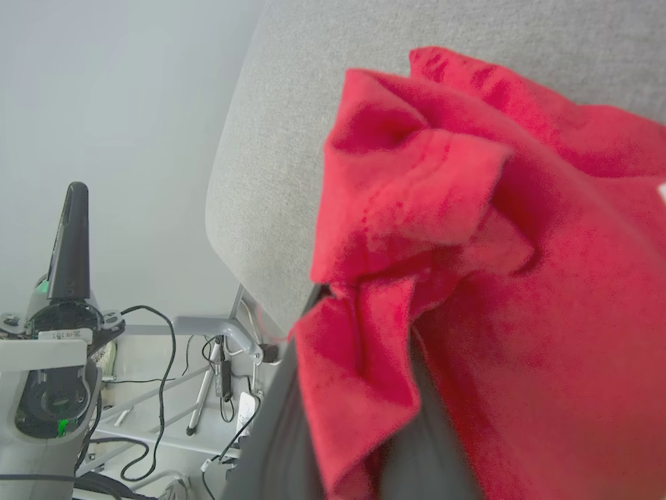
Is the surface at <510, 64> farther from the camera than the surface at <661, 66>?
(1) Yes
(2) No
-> 1
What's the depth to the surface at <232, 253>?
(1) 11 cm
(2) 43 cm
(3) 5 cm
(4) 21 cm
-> 2
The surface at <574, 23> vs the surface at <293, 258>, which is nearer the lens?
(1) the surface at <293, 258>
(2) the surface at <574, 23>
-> 2
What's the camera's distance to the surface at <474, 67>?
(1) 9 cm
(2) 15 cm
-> 2
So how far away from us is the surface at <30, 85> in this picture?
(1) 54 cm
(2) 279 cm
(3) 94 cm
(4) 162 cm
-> 1
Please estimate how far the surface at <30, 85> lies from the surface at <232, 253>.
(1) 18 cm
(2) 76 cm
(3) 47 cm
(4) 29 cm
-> 3
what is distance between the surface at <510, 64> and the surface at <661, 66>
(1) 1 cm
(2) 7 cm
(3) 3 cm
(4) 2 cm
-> 2
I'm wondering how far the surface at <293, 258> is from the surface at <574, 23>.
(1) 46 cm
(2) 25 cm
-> 2
